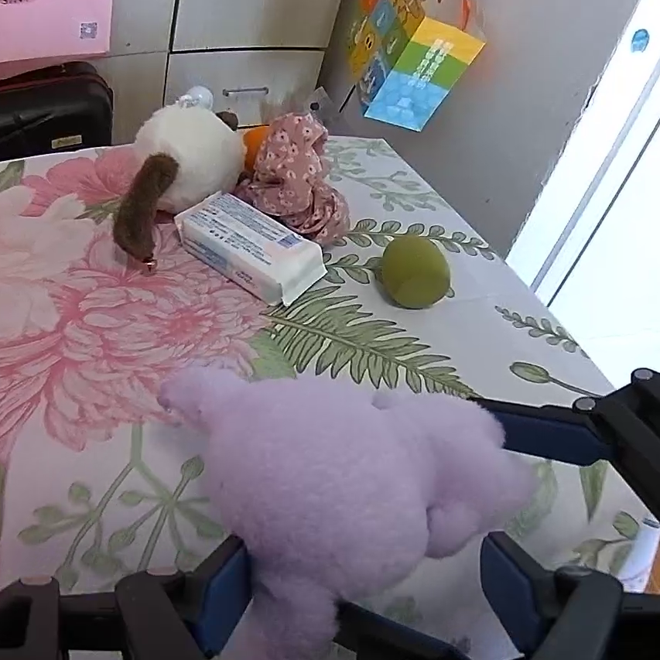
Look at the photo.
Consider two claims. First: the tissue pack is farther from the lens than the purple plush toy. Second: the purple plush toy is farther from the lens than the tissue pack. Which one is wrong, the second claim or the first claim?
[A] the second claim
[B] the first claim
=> [A]
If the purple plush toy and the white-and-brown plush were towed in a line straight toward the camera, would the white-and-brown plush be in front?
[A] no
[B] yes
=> [A]
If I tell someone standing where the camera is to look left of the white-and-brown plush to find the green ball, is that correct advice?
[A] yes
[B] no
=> [B]
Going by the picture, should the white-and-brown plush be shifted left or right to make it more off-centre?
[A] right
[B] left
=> [B]
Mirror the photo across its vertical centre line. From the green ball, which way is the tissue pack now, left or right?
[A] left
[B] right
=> [B]
